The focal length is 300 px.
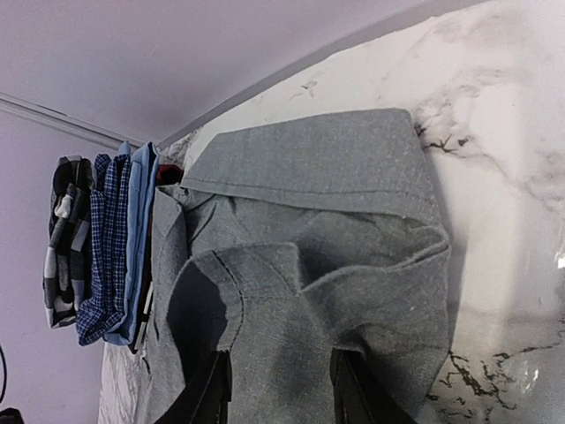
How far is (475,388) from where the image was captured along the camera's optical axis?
0.063m

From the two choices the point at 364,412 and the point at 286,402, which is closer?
the point at 364,412

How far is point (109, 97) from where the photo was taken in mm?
376

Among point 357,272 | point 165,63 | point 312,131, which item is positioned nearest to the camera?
point 357,272

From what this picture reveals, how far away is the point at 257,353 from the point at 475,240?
0.314 ft

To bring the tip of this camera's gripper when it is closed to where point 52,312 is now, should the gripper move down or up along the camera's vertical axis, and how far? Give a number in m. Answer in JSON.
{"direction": "down", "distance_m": 0.063}

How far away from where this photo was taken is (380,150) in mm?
102

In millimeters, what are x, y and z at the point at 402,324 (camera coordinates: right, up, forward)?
(39, -35, 83)

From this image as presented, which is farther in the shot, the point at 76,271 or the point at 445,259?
the point at 76,271

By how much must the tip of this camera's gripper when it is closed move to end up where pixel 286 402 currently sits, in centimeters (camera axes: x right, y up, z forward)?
(0.3, -2.4, 1.0)

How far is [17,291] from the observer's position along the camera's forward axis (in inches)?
17.86

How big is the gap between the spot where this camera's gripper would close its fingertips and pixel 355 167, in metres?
0.074

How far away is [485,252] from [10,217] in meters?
0.712

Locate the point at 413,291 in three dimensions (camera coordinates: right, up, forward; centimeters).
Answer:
(4.0, -2.4, 8.0)

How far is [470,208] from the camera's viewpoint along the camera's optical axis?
3.20 inches

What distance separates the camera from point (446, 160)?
0.092 meters

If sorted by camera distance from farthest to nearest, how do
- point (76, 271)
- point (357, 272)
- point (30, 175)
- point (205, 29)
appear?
point (30, 175) > point (76, 271) > point (205, 29) > point (357, 272)

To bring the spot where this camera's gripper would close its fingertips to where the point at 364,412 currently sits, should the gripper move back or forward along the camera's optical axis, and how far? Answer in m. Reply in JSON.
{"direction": "back", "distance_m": 0.030}

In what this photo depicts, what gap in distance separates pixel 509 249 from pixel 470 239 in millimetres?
13

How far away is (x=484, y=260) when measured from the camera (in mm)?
74

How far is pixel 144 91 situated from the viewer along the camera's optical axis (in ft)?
1.094

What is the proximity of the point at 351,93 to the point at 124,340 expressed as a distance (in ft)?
1.031

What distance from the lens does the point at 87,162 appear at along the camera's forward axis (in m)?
0.304

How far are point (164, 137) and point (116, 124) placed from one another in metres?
0.105

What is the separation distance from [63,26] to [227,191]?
0.248 m

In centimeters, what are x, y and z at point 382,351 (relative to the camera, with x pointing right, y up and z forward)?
(3.4, -4.5, 8.5)

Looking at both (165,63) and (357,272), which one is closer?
(357,272)
